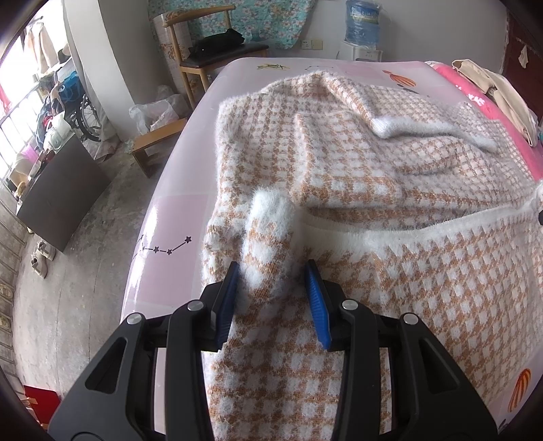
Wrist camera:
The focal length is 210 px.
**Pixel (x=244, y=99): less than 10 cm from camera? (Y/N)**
N

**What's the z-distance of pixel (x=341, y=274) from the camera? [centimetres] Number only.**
11.3

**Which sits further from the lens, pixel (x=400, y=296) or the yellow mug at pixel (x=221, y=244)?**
not found

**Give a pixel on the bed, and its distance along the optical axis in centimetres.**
(x=176, y=210), 17.1 cm

